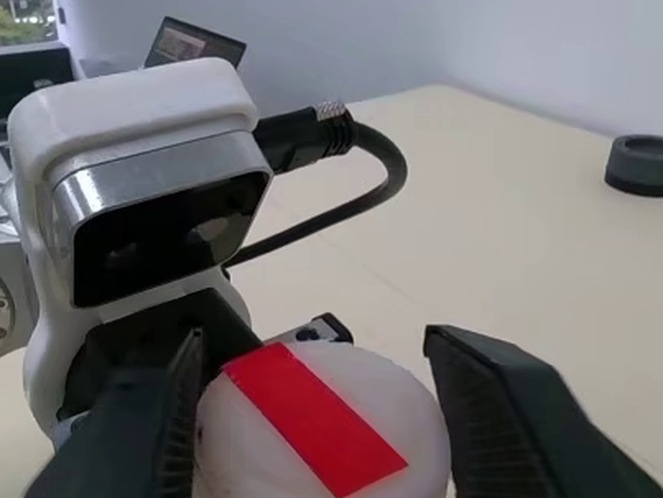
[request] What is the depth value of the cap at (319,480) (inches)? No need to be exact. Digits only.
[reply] 3
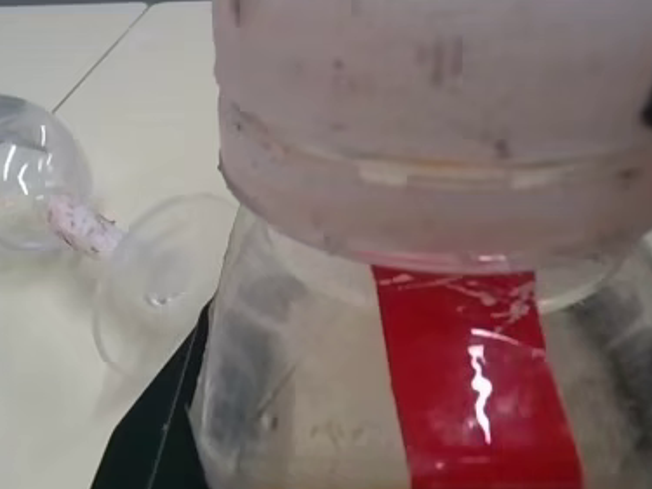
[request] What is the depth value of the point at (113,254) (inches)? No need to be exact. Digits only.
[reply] 9
